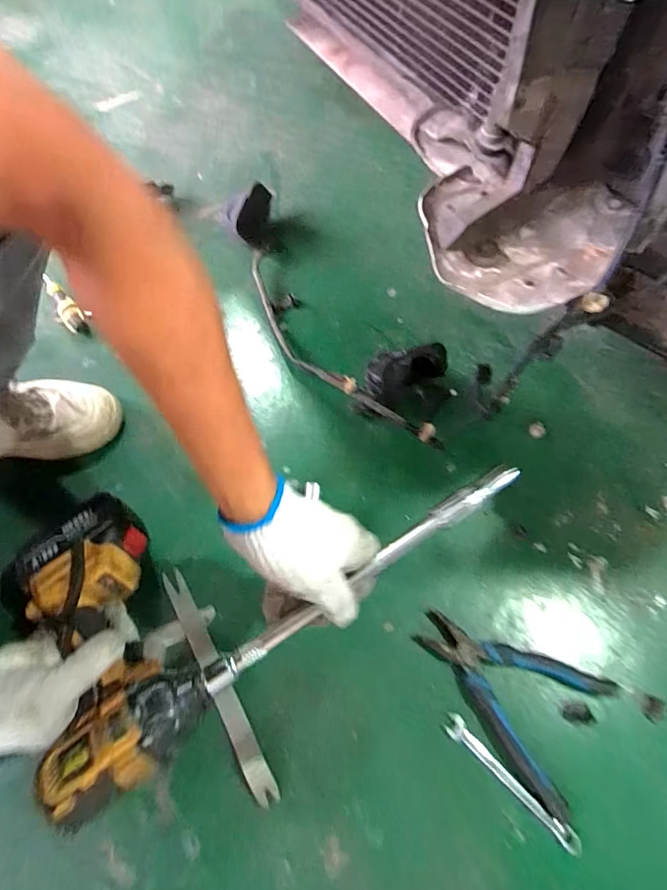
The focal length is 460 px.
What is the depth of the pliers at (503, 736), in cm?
47.0
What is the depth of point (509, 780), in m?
0.432
